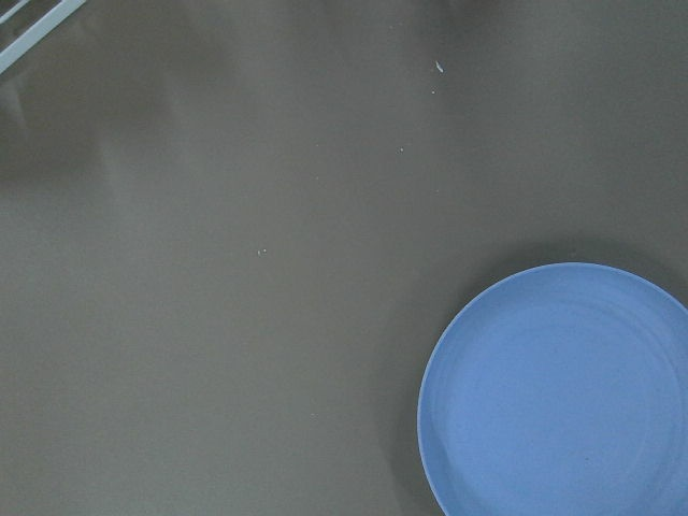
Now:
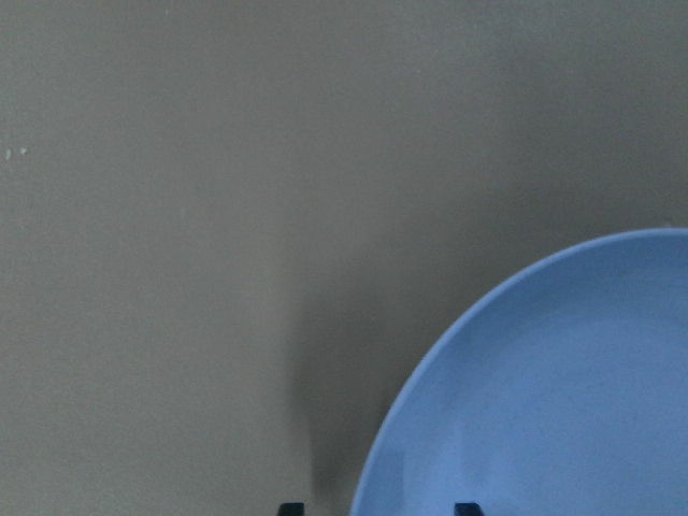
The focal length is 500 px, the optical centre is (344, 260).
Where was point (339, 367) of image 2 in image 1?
[408, 335]
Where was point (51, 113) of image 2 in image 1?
[272, 232]
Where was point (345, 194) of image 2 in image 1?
[405, 255]
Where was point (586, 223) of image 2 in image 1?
[526, 258]
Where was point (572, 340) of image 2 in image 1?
[519, 316]
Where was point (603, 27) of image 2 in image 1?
[532, 154]
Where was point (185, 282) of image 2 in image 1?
[337, 302]
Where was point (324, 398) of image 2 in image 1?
[403, 349]
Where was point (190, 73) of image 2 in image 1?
[330, 206]
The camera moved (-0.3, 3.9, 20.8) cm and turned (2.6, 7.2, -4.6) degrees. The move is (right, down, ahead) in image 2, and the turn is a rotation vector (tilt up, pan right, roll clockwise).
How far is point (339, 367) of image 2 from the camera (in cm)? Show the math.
Same point in image 1: (408, 335)
Lens distortion: small
Corrected for the turn = (408, 335) rotated by (-2.6, -7.2, 4.6) degrees = (338, 360)
Disparity in y = 360 - 367 = -7 px, too small to triangulate
Estimated depth ~ 17.3 cm
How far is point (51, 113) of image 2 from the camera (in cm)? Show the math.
Same point in image 1: (272, 232)
Lens distortion: small
Corrected for the turn = (272, 232) rotated by (-2.6, -7.2, 4.6) degrees = (208, 246)
Disparity in x = 208 - 51 = 157 px
Pixels from centre = 208 - 344 = -136 px
Depth = (focal length * move right - pixels from centre * move ahead) / disparity = (500 * (-0.3) - (-136) * 20.8) / 157 = (-150 - (-2828.8)) / 157 = 2678.8 / 157 = 17.1 cm
